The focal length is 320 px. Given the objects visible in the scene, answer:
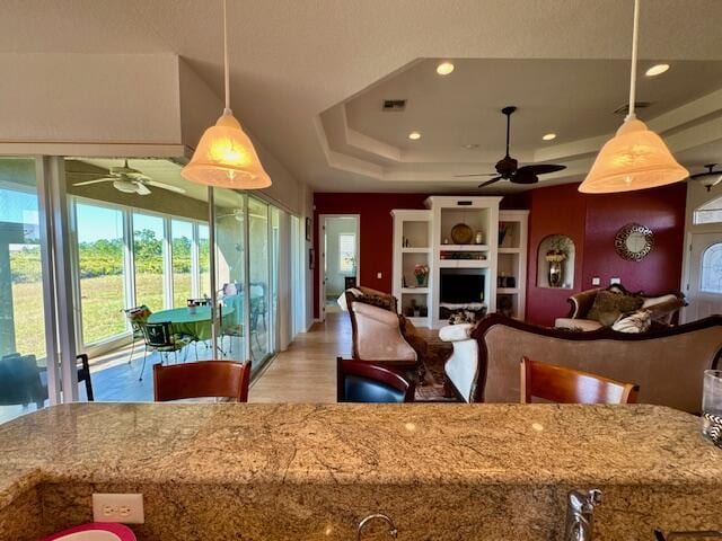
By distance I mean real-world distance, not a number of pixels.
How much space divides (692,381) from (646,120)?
125 inches

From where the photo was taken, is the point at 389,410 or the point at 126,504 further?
the point at 389,410

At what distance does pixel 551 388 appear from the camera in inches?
56.9

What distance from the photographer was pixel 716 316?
2.37 m

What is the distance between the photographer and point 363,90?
94.7 inches

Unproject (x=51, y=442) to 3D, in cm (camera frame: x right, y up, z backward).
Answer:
(-81, -45, -84)

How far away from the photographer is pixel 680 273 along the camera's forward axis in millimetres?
5453

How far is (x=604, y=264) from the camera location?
214 inches

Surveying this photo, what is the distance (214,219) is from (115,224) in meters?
2.49

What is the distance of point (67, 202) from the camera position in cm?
214

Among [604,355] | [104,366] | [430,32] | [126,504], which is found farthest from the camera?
[104,366]

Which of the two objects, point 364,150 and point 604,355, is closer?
point 604,355

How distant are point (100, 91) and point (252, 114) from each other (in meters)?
1.11

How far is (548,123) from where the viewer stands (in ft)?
13.0

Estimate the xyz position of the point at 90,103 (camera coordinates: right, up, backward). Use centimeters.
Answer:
(-168, 104, -200)

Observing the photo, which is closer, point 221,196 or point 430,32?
point 430,32

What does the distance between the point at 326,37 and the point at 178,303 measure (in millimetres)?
4504

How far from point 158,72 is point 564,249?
638 centimetres

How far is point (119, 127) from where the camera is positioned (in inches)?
79.4

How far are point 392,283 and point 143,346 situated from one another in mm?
4420

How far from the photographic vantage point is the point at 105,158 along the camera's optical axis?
6.86 ft

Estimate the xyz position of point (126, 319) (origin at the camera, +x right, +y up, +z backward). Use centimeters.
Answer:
(-329, -69, -453)

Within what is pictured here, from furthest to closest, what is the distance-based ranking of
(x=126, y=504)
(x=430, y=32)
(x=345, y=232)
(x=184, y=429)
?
(x=345, y=232)
(x=430, y=32)
(x=184, y=429)
(x=126, y=504)
